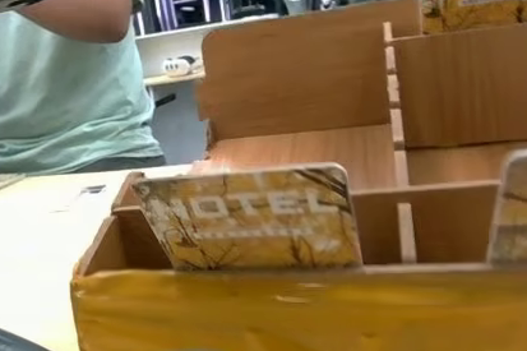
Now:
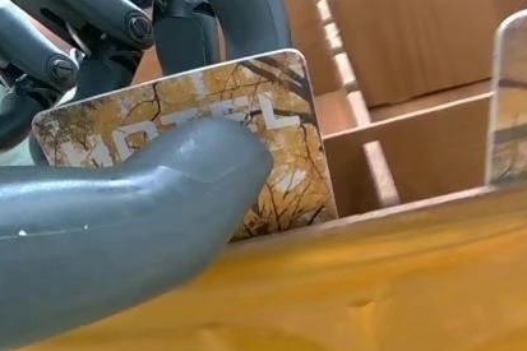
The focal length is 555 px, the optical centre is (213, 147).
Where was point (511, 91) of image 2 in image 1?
[512, 201]
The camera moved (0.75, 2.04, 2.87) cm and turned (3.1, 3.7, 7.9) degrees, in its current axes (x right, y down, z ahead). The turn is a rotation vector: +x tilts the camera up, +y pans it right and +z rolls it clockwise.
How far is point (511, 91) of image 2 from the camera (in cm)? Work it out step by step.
In image 1: (512, 201)
Lens distortion: small
With the camera's turn undone = (512, 201) rotated by (-3.1, -3.7, -7.9) degrees = (475, 191)
Disparity in y = 191 − 91 = 100 px
Pixels from centre = 191 − 147 = 44 px
Depth = (focal length × move down − pixels from centre × move ahead) / disparity = (555 × 2.04 − 44 × 2.87) / 100 = (1132.2 − 126.28) / 100 = 1005.92 / 100 = 10.1 cm
